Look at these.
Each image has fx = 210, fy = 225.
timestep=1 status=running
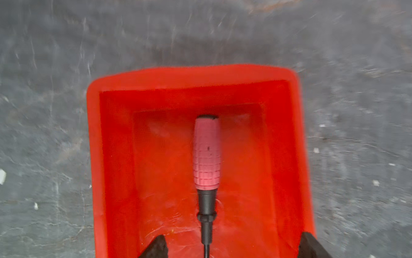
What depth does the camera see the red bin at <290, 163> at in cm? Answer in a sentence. The camera is 14.2 cm from the red bin at <290, 163>.
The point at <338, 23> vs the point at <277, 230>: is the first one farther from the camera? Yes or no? Yes
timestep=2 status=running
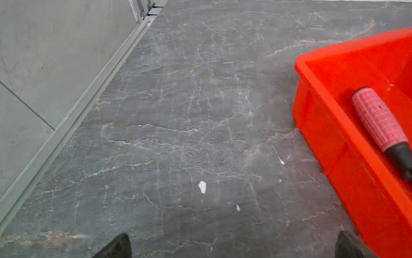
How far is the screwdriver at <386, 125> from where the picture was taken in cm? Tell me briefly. Somewhere near 14.6 cm.
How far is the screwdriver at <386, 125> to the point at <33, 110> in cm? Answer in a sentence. My estimate is 37.6 cm.
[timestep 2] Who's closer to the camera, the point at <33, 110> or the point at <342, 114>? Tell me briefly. The point at <342, 114>, it seems.
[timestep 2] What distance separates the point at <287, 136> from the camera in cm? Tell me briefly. 18.5 cm from the camera.
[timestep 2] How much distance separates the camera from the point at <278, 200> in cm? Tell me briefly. About 15.4 cm.
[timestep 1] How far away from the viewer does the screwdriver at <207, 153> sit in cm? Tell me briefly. About 16.2 cm.
